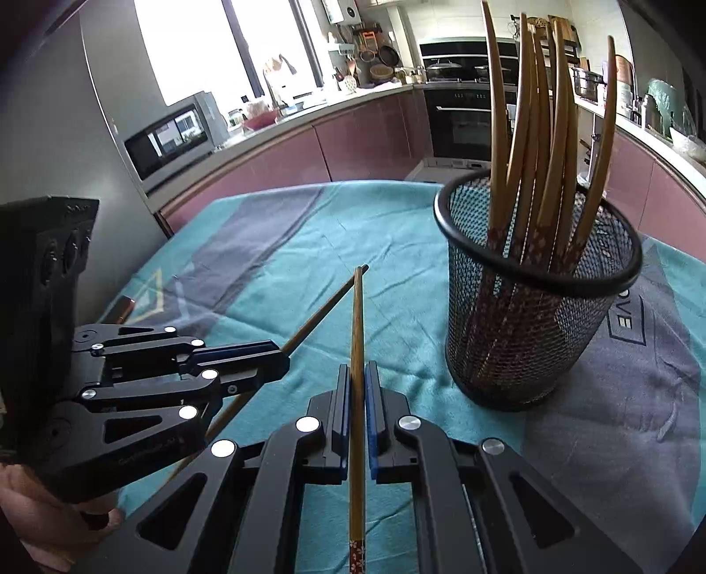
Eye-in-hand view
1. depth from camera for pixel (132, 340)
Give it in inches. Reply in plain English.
The image puts pixel (132, 340) at a depth of 4.6 inches.
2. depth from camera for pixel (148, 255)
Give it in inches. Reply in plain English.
The image puts pixel (148, 255) at a depth of 18.8 inches.
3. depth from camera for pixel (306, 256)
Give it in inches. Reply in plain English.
The image puts pixel (306, 256) at a depth of 10.2 inches.
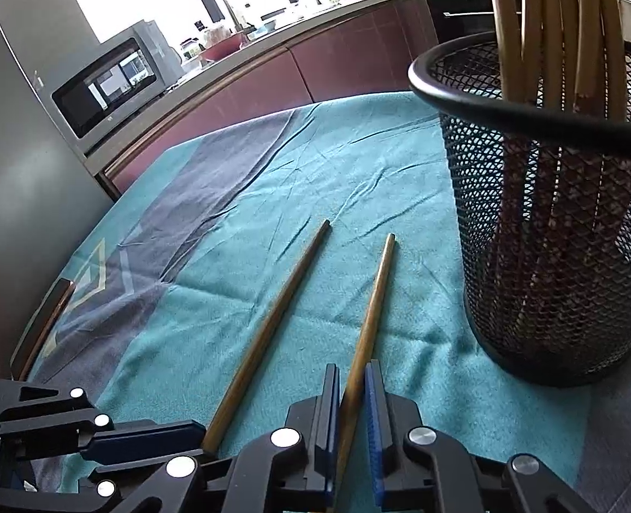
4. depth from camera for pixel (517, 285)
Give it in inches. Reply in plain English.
The image puts pixel (517, 285) at a depth of 3.2 inches.
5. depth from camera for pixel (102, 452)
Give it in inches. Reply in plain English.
The image puts pixel (102, 452) at a depth of 4.0 inches.
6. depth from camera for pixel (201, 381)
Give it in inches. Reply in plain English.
The image puts pixel (201, 381) at a depth of 6.1 inches.
